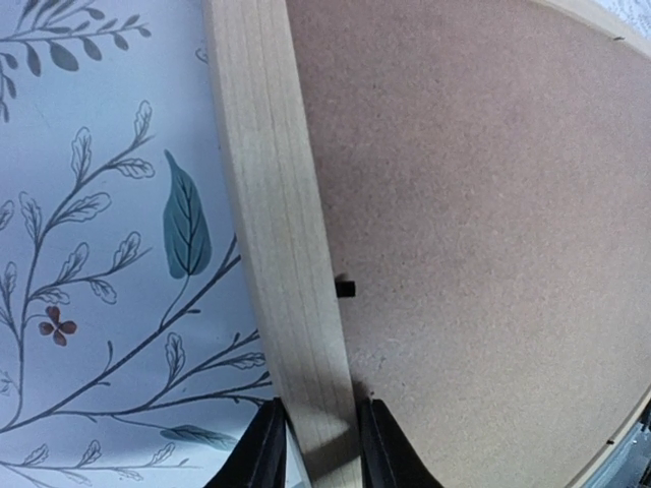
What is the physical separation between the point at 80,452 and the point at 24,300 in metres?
0.06

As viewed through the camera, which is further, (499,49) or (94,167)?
(499,49)

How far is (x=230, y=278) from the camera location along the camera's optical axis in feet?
0.32

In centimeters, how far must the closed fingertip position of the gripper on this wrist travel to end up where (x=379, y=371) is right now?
2.3

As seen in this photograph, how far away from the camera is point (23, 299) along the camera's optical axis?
0.246 ft

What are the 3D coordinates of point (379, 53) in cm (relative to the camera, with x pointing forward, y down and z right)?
(9.3, -5.6, 1.7)

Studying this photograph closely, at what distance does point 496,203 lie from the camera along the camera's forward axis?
0.11 meters

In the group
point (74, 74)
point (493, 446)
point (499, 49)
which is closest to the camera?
point (74, 74)

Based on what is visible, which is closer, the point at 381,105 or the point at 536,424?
the point at 381,105

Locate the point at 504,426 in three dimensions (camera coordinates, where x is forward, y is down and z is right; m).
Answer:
(0.129, 0.087, 0.084)

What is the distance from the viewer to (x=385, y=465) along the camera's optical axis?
0.07 metres

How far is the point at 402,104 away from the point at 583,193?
104mm

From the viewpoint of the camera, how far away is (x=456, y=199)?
0.344 feet

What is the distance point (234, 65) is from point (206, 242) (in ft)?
0.16

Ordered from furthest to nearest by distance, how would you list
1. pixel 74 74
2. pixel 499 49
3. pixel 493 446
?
pixel 493 446 → pixel 499 49 → pixel 74 74

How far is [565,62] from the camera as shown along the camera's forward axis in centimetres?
11.8

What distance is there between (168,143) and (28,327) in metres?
0.07

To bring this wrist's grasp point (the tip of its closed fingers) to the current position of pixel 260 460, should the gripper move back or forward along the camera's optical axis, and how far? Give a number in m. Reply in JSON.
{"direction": "back", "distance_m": 0.028}

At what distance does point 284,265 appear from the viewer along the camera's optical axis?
79mm

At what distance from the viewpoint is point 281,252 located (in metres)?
0.08

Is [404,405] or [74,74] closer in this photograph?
[74,74]

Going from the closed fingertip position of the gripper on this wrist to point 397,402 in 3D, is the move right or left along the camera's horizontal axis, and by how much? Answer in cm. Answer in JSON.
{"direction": "right", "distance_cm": 2.5}

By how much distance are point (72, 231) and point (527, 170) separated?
0.15 m

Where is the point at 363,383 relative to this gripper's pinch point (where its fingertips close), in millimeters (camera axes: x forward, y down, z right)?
(9, -6, 13)

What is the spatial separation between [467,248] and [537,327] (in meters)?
0.06

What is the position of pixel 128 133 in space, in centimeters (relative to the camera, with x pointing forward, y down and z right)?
(8.3, -2.9, -5.4)

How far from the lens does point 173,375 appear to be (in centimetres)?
9.3
